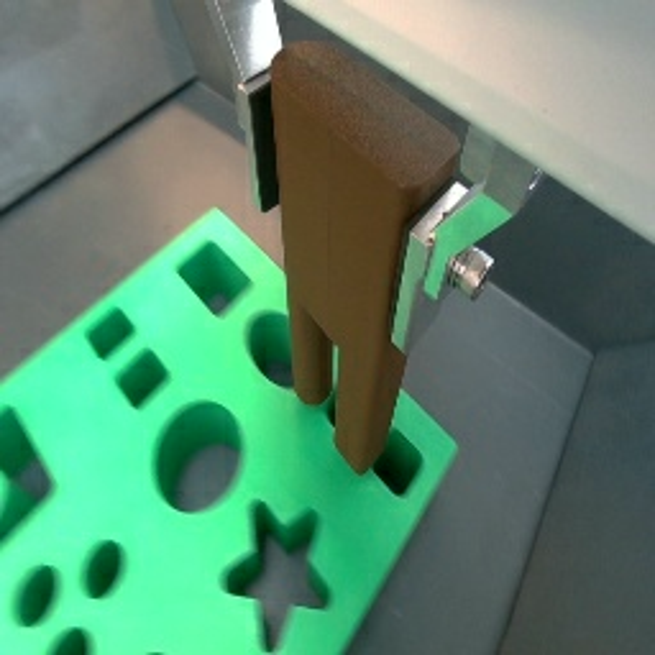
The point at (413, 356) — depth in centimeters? 33.0
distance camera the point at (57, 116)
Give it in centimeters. 41.2
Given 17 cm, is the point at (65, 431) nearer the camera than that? no
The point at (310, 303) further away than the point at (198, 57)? no
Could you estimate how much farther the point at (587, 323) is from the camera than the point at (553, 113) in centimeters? 26.5
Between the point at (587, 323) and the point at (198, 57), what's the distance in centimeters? 46.9
